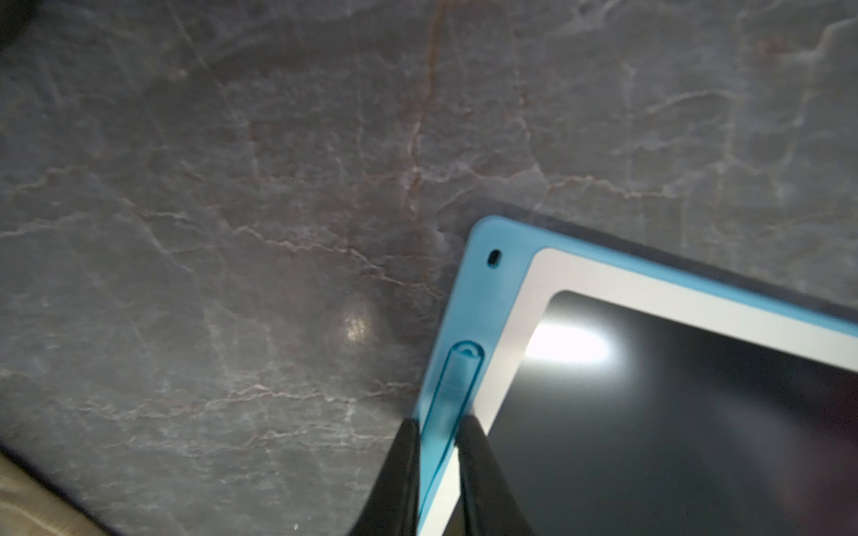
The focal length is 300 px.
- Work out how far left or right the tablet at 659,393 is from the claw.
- 2.6 in to the right
